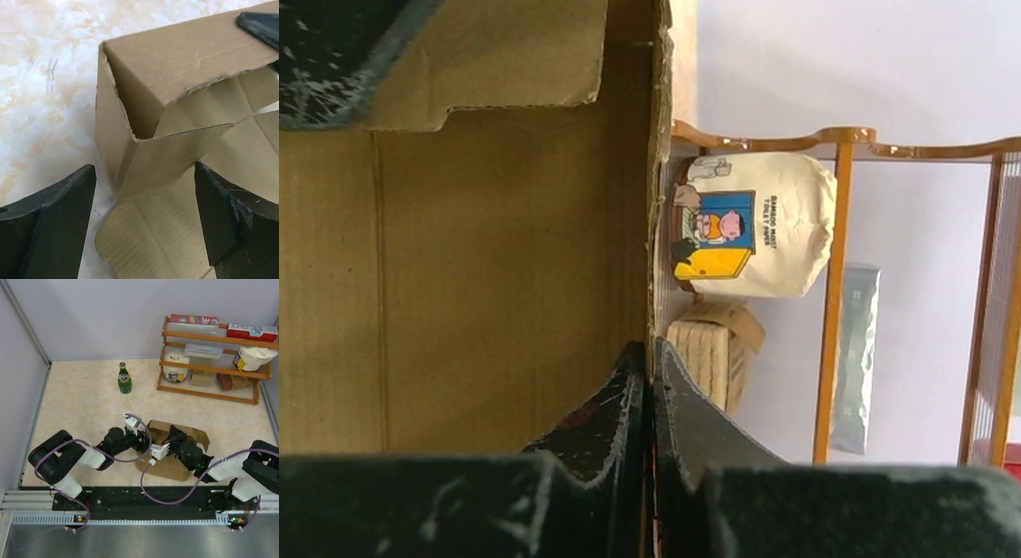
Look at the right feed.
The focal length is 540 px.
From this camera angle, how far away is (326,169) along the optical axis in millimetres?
157

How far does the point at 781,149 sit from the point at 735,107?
168mm

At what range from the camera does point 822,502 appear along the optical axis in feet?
0.104

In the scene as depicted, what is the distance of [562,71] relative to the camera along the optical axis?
9.3 centimetres

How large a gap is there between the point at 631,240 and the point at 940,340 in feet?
1.816

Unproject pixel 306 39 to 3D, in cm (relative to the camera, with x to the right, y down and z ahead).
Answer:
(-5.1, -3.5, 8.1)

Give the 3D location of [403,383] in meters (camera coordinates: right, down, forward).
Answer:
(-0.081, 0.034, 0.179)

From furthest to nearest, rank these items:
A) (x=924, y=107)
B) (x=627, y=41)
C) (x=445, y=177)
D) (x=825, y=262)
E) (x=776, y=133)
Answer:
(x=776, y=133) → (x=924, y=107) → (x=825, y=262) → (x=445, y=177) → (x=627, y=41)

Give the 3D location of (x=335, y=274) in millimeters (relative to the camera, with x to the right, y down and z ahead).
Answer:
(-94, -1, 162)

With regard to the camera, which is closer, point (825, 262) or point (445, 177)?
point (445, 177)

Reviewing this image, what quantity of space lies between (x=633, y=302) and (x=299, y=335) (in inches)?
3.77

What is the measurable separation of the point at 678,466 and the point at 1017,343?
0.441 meters

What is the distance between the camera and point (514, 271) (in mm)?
173

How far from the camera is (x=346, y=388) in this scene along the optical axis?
168mm

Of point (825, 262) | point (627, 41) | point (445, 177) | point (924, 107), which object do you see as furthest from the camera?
point (924, 107)

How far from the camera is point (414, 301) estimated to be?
0.573 feet

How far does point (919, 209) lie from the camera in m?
0.566

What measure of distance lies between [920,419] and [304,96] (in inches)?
27.22

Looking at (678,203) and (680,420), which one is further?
(678,203)

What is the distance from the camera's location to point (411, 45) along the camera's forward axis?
9.5 centimetres

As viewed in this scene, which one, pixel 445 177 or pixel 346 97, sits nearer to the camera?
pixel 346 97

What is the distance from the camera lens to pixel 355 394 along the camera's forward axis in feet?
0.560

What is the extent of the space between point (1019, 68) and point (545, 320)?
0.546 meters
